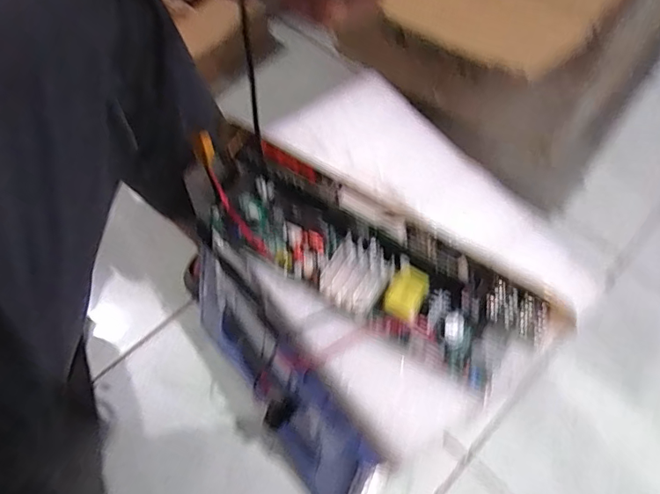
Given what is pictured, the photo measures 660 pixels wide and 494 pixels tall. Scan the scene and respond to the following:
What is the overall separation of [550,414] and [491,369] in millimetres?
399

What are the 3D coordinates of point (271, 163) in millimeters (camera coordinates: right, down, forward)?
(-43, -61, 376)

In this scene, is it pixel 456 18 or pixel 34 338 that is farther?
pixel 456 18

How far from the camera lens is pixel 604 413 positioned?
66.8cm

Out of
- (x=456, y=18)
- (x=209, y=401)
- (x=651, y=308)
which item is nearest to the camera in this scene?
(x=456, y=18)

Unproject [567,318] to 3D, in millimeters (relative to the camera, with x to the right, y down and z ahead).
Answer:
(149, 45, 320)

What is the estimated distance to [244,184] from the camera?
0.400m

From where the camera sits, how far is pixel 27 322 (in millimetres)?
377

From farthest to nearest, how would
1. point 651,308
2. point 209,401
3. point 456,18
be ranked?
point 651,308 → point 209,401 → point 456,18

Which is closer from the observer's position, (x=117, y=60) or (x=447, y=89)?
(x=117, y=60)

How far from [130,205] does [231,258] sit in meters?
0.430

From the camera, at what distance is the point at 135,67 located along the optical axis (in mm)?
332

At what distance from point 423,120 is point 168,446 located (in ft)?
1.590

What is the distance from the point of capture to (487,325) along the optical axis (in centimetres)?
34.1

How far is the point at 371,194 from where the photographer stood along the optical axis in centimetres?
35.1

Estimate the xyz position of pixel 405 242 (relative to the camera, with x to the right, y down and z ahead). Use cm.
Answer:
(5.2, -0.3, 35.0)

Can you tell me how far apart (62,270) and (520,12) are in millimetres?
477

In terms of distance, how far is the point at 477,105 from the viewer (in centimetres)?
73.2

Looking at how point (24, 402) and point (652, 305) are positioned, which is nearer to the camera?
point (24, 402)

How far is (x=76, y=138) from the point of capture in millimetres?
329

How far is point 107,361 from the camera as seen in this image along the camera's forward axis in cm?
66.4

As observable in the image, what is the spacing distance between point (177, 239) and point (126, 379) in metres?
0.235

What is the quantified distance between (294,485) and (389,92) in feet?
1.509
